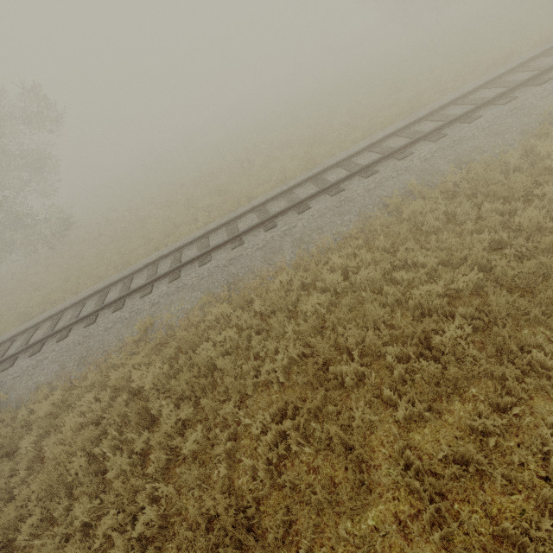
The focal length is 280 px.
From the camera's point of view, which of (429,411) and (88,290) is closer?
(429,411)

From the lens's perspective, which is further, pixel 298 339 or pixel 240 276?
pixel 240 276

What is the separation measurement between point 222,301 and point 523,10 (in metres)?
26.1

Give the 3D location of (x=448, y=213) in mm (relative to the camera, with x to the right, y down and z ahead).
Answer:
(4328, -1581, 6977)

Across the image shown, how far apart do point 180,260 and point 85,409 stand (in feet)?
16.9

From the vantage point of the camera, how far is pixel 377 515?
3.50 m

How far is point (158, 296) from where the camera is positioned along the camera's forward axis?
8852 mm

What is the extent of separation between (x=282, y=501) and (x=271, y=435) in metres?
0.85

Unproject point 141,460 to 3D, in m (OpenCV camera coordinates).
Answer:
(-2.63, 3.59, 5.38)

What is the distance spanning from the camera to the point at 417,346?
4.89 meters

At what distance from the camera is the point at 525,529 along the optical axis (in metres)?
2.92

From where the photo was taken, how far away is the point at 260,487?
426 cm

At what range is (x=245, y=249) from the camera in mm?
8789

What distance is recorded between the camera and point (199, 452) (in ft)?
16.7

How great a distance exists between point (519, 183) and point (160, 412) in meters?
9.17

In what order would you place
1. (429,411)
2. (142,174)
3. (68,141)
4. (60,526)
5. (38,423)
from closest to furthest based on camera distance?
(429,411)
(60,526)
(38,423)
(142,174)
(68,141)

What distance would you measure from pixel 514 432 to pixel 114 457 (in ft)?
21.2

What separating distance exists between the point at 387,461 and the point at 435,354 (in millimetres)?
1801

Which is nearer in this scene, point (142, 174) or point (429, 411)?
point (429, 411)

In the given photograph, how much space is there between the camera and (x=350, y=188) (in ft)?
29.0

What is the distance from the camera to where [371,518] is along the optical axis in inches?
138

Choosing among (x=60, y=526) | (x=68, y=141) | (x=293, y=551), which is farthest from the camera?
(x=68, y=141)

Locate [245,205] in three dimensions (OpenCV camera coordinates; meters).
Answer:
(-1.37, -3.17, 12.30)
